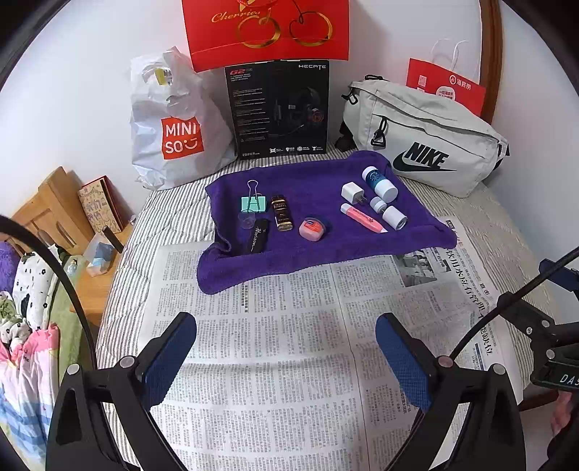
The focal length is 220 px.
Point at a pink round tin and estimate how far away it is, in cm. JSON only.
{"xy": [311, 230], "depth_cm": 31.2}
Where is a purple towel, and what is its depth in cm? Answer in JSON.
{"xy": [308, 249], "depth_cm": 27.5}
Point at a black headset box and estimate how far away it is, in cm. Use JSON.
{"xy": [280, 108], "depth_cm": 40.1}
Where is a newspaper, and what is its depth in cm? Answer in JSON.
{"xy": [274, 337], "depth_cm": 24.2}
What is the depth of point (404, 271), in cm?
28.6
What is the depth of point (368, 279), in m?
0.284
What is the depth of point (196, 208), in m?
0.398
